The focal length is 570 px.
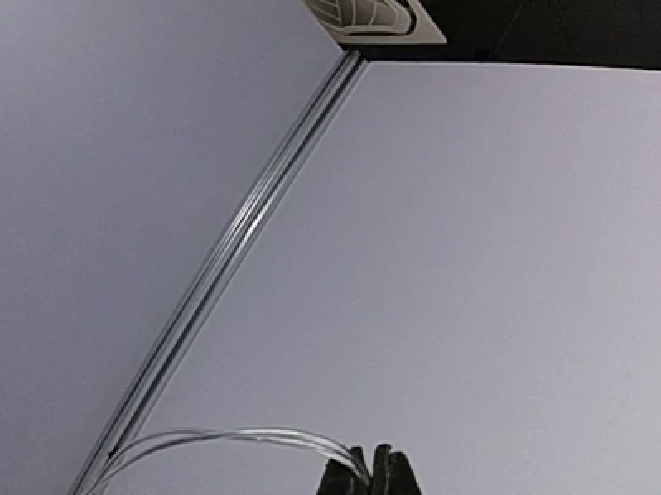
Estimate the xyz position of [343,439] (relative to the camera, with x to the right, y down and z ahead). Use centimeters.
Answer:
(1.1, 18.1, 51.4)

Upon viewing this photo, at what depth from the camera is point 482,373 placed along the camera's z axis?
18.12 inches

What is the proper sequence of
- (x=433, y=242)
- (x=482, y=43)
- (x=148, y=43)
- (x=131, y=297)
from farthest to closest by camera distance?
(x=482, y=43) → (x=131, y=297) → (x=148, y=43) → (x=433, y=242)

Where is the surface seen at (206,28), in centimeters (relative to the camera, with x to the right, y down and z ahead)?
(-15.7, -26.7, 65.2)

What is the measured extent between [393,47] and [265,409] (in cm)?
261.3

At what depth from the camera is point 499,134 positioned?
0.566 metres

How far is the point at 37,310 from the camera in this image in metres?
0.610

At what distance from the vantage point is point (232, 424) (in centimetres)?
60.9

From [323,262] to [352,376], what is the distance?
14.8 cm

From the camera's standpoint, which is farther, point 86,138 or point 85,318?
point 85,318

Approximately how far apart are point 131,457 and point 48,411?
12.2 centimetres

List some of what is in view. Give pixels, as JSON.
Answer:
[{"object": "thin wire", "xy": [214, 434]}]

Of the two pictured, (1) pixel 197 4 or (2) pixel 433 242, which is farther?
(1) pixel 197 4

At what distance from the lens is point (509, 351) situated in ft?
1.493

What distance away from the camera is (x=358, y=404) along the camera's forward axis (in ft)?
1.715

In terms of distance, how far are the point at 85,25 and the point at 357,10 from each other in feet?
7.798

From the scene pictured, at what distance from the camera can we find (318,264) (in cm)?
64.5

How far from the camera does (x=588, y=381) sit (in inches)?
15.67
